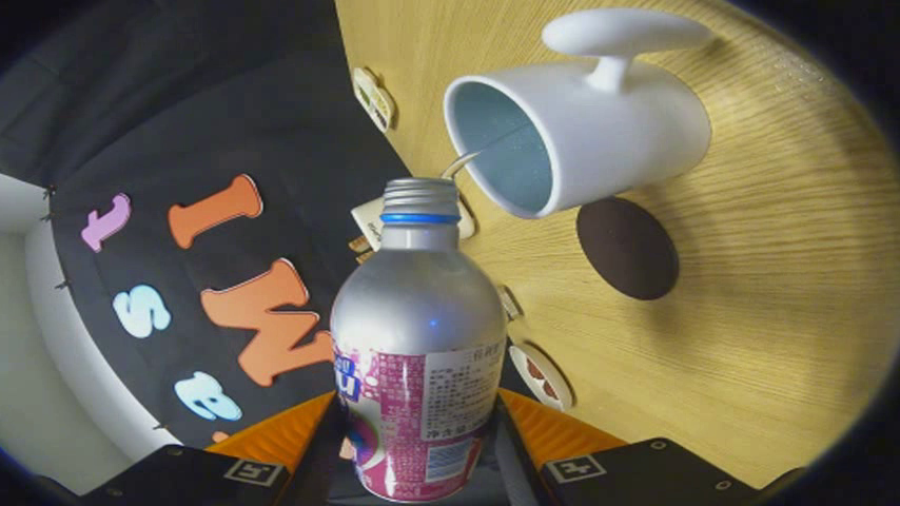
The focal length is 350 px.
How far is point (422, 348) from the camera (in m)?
0.10
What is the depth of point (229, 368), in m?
0.92
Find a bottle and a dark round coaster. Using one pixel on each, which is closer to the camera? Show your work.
Bottle: pixel (417, 315), depth: about 10.2 cm
Dark round coaster: pixel (623, 236), depth: about 21.2 cm
Depths: 10.2 < 21.2
Closer: bottle
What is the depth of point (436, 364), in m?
0.10
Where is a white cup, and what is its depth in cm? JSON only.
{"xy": [600, 125], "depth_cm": 10.0}
